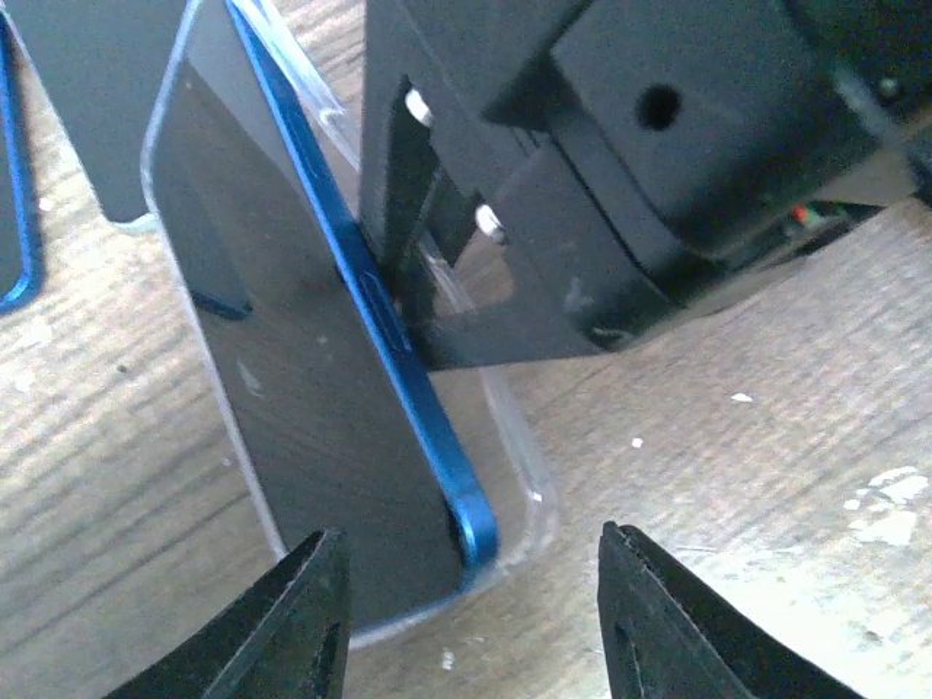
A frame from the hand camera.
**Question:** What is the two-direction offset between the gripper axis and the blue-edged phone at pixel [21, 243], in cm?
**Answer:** 16.2 cm to the left / 2.2 cm up

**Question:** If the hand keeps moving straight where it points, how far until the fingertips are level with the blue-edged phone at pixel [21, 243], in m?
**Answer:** 0.128 m

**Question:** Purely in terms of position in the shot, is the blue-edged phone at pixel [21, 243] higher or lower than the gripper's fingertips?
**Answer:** higher

